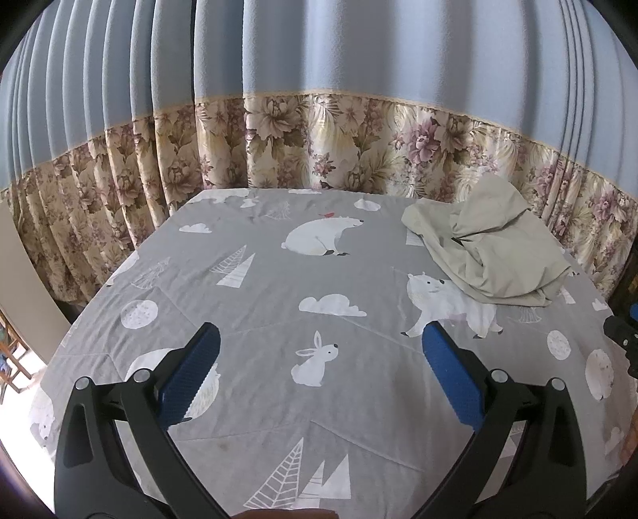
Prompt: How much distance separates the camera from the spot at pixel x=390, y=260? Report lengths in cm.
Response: 36.7

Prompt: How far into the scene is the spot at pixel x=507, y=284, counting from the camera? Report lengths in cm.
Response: 25.4

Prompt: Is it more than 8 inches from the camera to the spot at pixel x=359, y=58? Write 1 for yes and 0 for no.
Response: 1

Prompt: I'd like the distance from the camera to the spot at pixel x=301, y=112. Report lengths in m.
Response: 0.576

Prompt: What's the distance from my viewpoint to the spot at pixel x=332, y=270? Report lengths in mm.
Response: 348

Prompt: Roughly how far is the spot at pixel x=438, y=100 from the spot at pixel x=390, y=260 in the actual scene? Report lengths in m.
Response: 0.440

